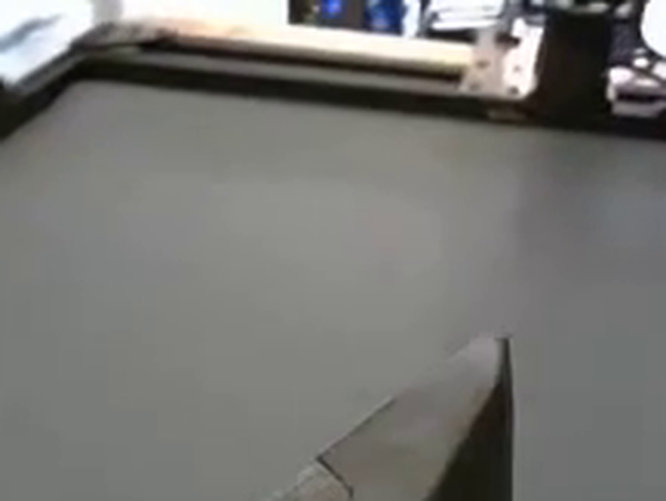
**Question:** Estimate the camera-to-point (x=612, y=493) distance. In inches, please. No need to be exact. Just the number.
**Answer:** 15

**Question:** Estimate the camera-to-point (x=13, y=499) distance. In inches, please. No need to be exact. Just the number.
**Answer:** 16

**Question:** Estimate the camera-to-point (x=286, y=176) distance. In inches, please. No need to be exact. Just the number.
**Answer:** 26

